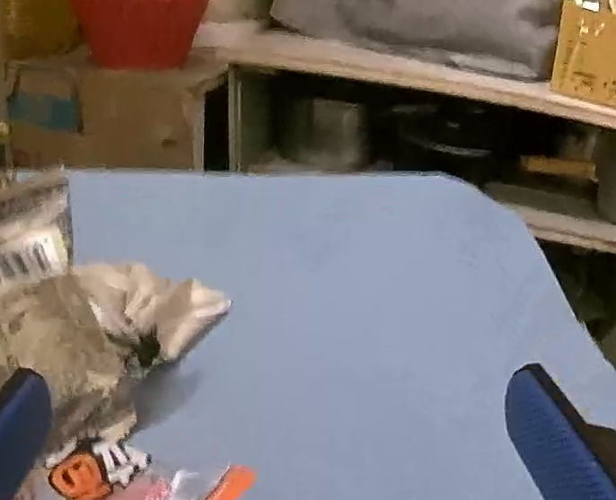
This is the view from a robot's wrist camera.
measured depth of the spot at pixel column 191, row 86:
27.5 inches
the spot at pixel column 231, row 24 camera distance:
37.5 inches
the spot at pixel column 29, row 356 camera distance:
8.0 inches
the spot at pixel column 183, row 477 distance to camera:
8.8 inches
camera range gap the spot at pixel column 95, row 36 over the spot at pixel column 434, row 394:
18.3 inches
